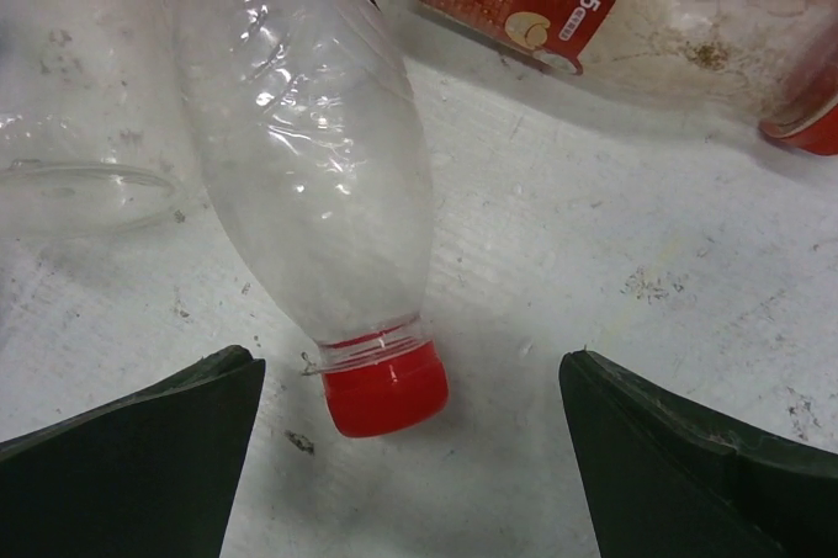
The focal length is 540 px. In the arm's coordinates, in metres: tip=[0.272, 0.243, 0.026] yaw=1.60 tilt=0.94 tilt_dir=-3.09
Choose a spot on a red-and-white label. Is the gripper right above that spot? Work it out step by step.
Red-and-white label: pixel (549, 27)
Spot straight below the gripper: (409, 360)
Gap right in the picture ~ 0.036 m
Gap up in the picture ~ 0.085 m
Picture right, in the arm's axes = (cos(yaw), sin(yaw)) = (cos(1.60), sin(1.60)) = (-0.029, 1.000)
Picture up, in the arm's axes = (-sin(yaw), cos(yaw)) = (-1.000, -0.029)
Move = gap right * picture right + gap up * picture up = 0.036 * (-0.029, 1.000) + 0.085 * (-1.000, -0.029) = (-0.086, 0.034) m
Goal = tip + move = (0.272, 0.243) + (-0.086, 0.034) = (0.186, 0.277) m
Length of the move = sqrt((-0.086)**2 + 0.034**2) = 0.092 m
Lined up (within 0.02 m)? 0.092 >= 0.02, so no
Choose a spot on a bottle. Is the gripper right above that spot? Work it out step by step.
Bottle: pixel (295, 83)
Spot straight below the gripper: (409, 360)
Gap right in the picture ~ -0.022 m
Gap up in the picture ~ 0.062 m
Picture right, in the arm's axes = (cos(yaw), sin(yaw)) = (cos(1.60), sin(1.60)) = (-0.029, 1.000)
Picture up, in the arm's axes = (-sin(yaw), cos(yaw)) = (-1.000, -0.029)
Move = gap right * picture right + gap up * picture up = -0.022 * (-0.029, 1.000) + 0.062 * (-1.000, -0.029) = (-0.061, -0.024) m
Goal = tip + move = (0.272, 0.243) + (-0.061, -0.024) = (0.211, 0.219) m
Length of the move = sqrt((-0.061)**2 + (-0.024)**2) = 0.066 m
Lined up (within 0.02 m)? 0.066 >= 0.02, so no
